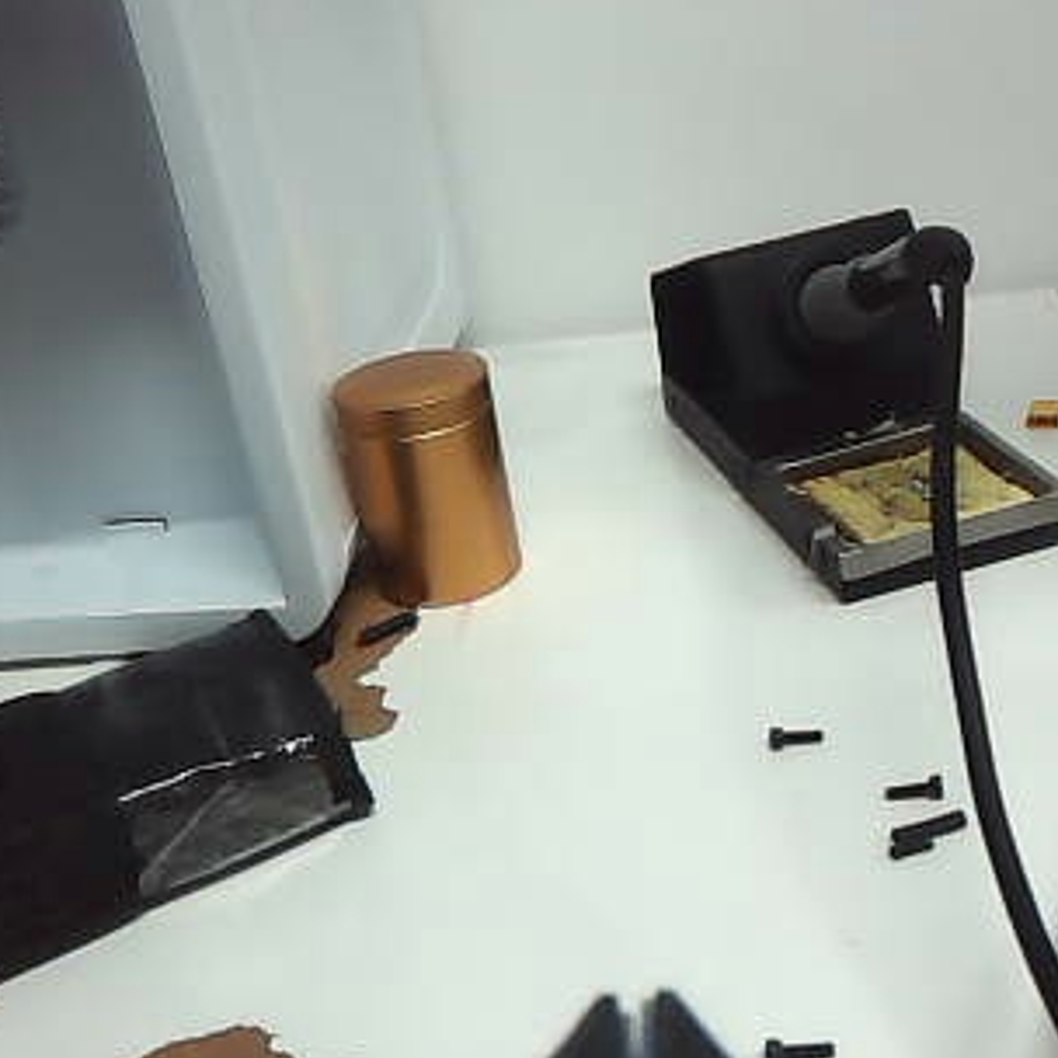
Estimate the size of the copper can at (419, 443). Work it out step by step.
Actual span ≈ 7.5 cm
Edges: (403, 352), (449, 602)
Span in the image = sqrt((449 - 403)^2 + (602 - 352)^2) = 254 px
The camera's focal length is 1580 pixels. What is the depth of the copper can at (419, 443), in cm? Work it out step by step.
Depth = focal length * actual span / span in the image = 1580 * 7.5 / 254 = 46.7 cm
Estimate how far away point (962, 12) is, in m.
0.592
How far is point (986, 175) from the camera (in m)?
0.623
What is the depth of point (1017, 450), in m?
0.483
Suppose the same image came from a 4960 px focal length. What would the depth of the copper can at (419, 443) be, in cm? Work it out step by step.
Depth = focal length * actual span / span in the image = 4960 * 7.5 / 254 = 146.5 cm
